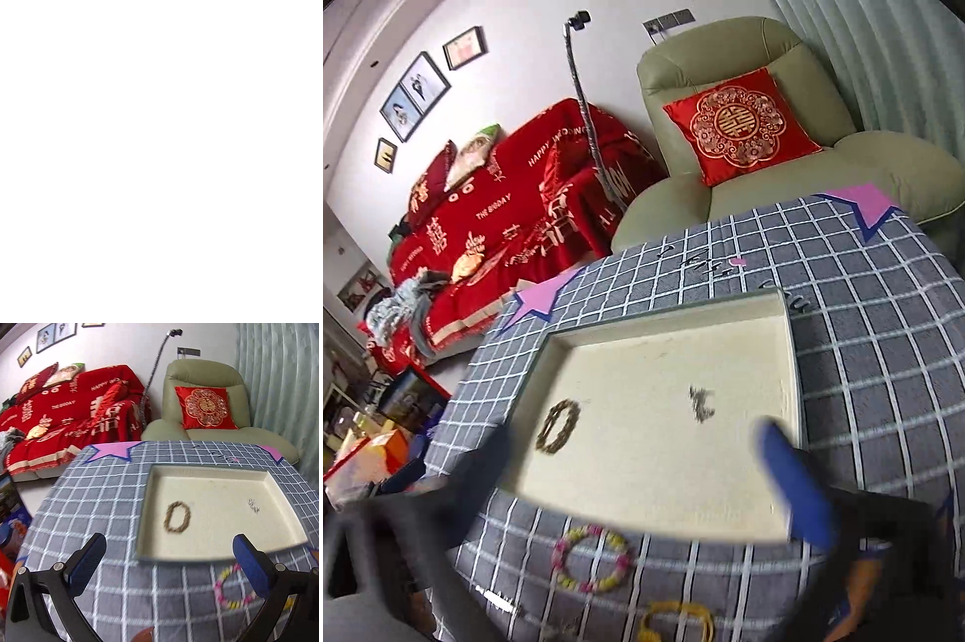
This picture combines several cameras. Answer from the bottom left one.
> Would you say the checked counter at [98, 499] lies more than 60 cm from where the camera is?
no
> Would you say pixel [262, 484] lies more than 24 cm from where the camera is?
yes
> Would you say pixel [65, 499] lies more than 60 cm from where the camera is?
no
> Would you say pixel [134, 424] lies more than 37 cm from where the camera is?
yes
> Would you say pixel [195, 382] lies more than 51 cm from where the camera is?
yes
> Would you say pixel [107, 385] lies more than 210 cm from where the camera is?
no
